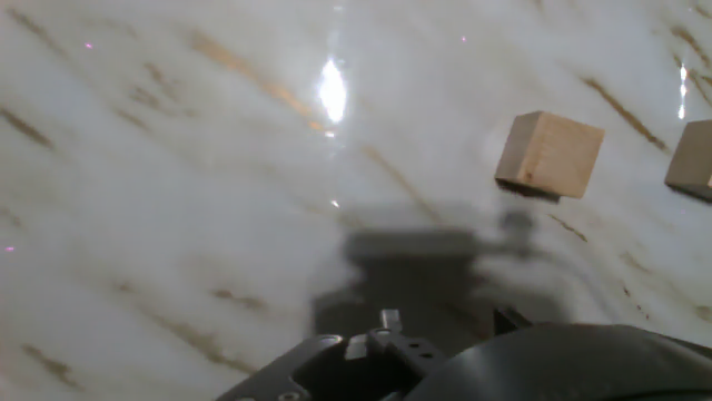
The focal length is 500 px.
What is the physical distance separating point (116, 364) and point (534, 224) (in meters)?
0.34

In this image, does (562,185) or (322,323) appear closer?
(562,185)

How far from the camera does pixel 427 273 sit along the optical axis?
0.39 m

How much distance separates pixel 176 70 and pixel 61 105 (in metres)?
0.09

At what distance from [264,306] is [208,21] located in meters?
0.22

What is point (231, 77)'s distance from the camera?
0.38 meters

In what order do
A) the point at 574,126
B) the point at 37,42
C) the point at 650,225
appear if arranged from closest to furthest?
the point at 574,126, the point at 37,42, the point at 650,225

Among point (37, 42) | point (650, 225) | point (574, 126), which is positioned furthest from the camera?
point (650, 225)

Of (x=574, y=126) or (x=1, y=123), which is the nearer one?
(x=574, y=126)

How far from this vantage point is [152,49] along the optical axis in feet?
1.22

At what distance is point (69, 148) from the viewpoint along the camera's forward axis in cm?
37.5

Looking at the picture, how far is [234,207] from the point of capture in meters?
0.38

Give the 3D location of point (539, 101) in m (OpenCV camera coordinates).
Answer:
(0.135, -0.077, 0.388)

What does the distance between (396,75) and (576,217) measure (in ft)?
0.59

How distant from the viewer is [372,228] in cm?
39.0

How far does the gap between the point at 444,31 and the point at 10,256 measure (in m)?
0.37

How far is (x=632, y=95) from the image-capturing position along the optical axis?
15.41 inches

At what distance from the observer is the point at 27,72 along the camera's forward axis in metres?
0.37

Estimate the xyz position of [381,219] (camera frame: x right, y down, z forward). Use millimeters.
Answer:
(14, 14, 389)

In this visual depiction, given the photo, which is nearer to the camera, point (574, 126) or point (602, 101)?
point (574, 126)

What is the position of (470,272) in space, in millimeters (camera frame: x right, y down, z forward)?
(84, 55, 395)

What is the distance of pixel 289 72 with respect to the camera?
0.38 m

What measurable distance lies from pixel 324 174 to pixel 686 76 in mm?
292
